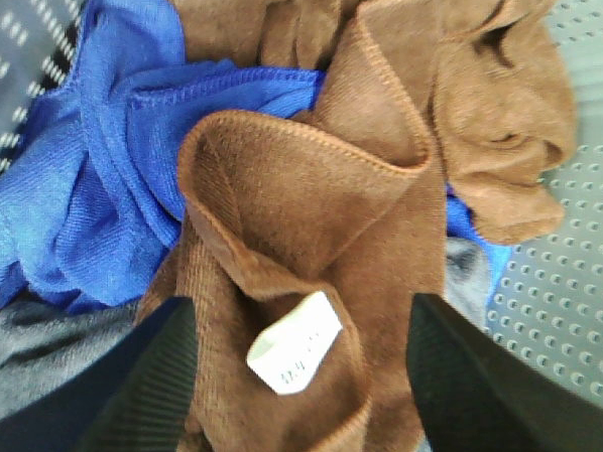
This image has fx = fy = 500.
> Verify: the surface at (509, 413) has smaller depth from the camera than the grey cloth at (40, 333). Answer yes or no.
yes
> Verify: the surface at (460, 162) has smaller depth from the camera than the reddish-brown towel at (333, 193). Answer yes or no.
no
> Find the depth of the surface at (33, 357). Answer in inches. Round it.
7 in
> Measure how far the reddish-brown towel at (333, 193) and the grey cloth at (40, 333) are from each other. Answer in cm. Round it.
12 cm
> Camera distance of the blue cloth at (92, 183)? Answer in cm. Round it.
19 cm
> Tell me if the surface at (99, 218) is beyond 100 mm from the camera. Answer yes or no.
yes
